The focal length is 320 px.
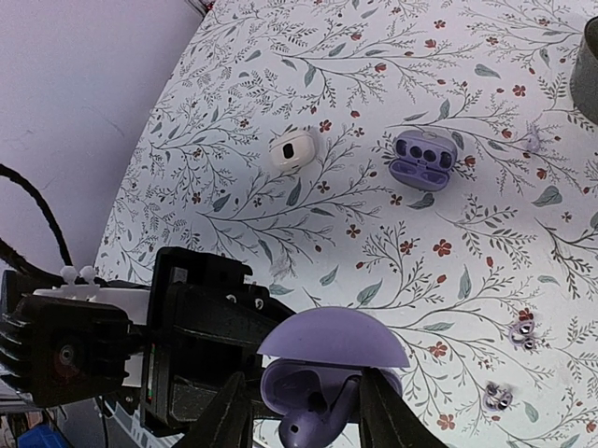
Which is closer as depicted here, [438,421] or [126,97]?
[438,421]

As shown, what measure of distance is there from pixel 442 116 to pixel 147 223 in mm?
455

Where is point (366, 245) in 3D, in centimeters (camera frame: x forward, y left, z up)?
(31.6, -6.7, -2.4)

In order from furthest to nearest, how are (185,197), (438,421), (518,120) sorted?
(185,197), (518,120), (438,421)

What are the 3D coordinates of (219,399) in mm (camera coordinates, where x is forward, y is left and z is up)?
(74, 22, -48)

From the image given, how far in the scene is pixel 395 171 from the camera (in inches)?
11.77

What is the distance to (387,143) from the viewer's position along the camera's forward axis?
0.332 m

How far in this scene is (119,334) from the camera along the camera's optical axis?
105 millimetres

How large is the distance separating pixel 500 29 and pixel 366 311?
0.380 metres

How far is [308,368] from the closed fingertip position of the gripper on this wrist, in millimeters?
6

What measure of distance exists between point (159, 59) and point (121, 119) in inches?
6.36

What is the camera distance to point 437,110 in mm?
313

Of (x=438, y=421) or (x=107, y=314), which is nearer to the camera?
(x=107, y=314)

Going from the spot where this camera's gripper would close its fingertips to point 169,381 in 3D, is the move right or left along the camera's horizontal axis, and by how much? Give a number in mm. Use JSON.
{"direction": "left", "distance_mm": 60}

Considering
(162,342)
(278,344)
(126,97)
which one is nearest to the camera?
(278,344)

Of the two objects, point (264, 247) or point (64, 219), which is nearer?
point (264, 247)

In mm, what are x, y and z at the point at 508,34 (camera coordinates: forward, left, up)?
(289, -260, 234)

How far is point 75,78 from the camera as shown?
1.516 ft

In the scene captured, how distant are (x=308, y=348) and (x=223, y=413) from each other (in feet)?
0.104

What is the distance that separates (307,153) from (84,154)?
1.570 feet

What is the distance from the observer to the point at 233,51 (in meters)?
0.498

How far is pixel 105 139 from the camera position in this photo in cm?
56.0

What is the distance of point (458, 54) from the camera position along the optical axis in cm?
31.5

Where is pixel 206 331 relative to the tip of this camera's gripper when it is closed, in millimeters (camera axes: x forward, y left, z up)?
(34, 42, 5)

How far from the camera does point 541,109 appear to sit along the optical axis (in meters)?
0.259

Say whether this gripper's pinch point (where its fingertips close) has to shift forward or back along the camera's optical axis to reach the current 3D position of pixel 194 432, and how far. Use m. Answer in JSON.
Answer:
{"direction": "back", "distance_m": 0.034}

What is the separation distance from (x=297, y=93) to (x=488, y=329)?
0.360 m
